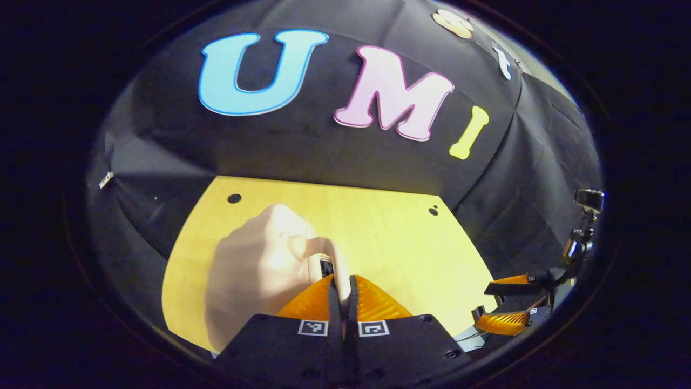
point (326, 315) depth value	0.073 meters
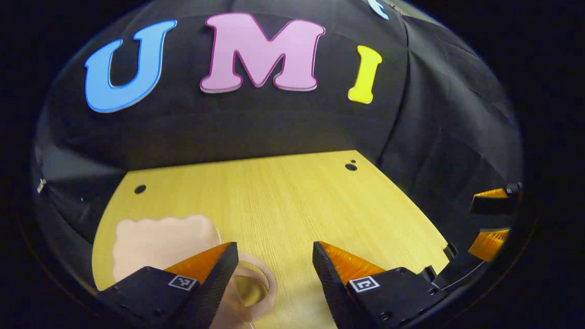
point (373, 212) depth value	0.529 meters
